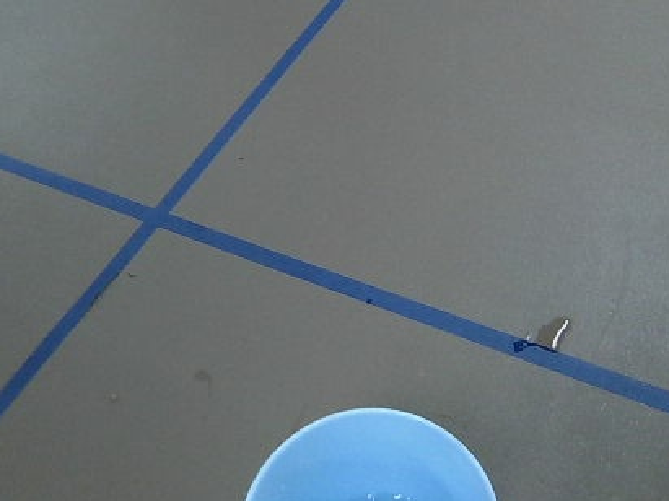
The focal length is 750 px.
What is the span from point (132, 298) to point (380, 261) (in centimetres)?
12.9

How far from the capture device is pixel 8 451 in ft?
1.128

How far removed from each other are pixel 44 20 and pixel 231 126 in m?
0.201

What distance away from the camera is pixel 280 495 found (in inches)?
9.66

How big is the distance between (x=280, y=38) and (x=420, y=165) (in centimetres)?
15.2

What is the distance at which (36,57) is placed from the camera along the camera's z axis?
52.6cm

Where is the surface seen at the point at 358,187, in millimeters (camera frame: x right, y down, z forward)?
(13, -34, 413)

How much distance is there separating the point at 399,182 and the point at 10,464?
0.238m

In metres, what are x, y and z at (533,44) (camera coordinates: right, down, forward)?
(0.123, -0.128, 0.466)

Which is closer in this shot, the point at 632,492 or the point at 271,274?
the point at 632,492

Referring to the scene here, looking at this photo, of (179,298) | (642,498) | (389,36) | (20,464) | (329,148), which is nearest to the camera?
(642,498)

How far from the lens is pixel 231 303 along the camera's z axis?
378mm

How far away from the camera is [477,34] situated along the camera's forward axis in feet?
1.570

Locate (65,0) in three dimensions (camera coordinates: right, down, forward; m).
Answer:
(-0.201, -0.187, 0.564)

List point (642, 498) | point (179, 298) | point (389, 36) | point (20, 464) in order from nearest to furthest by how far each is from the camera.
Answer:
point (642, 498) → point (20, 464) → point (179, 298) → point (389, 36)

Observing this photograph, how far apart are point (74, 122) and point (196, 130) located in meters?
0.084

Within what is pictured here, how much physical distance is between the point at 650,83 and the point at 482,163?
114 mm

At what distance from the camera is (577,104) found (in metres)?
0.429

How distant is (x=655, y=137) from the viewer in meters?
0.407

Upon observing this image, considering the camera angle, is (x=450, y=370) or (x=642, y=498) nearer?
(x=642, y=498)

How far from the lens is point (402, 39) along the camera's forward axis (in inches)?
19.08

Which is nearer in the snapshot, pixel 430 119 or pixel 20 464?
pixel 20 464

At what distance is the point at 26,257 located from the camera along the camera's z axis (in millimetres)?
414
